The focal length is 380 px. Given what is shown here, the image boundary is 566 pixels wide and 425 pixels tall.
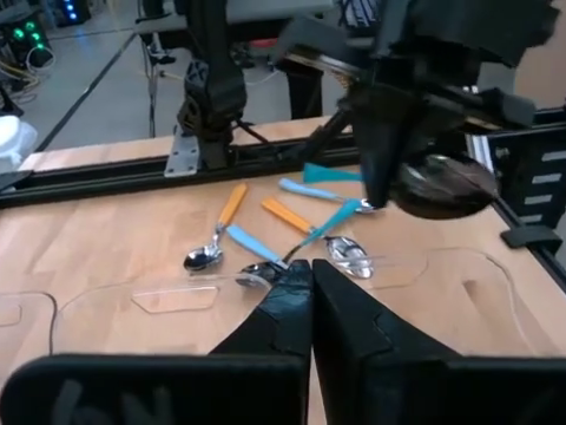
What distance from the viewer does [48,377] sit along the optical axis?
3.4 centimetres

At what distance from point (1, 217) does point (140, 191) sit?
21.8 centimetres

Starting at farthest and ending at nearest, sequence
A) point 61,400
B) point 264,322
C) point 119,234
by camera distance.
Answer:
point 119,234, point 264,322, point 61,400

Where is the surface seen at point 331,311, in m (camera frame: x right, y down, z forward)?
(0.010, 0.020, 0.078)

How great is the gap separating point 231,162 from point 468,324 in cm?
39.9

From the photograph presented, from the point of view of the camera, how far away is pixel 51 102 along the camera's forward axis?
10.620ft

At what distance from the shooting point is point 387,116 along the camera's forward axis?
24.6cm

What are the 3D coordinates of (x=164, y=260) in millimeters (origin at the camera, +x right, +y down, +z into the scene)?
(-149, 60, 474)

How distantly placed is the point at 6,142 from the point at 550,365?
1.766m

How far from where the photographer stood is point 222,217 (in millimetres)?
525

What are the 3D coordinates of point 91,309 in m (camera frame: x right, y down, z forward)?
(-0.217, 0.110, 0.422)

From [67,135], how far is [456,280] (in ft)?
9.670

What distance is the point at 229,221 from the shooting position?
52.2cm

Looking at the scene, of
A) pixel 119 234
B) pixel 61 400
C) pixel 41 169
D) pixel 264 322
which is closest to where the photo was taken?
pixel 61 400

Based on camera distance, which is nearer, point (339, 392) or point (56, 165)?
point (339, 392)

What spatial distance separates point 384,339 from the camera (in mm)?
63

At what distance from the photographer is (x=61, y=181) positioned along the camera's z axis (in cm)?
62.5

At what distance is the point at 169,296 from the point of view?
0.429m

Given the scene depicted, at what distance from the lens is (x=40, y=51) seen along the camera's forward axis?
3728 mm

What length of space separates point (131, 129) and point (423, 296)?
268.4 cm

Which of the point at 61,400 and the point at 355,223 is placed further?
the point at 355,223

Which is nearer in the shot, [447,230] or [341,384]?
[341,384]

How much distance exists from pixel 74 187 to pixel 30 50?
12.863ft
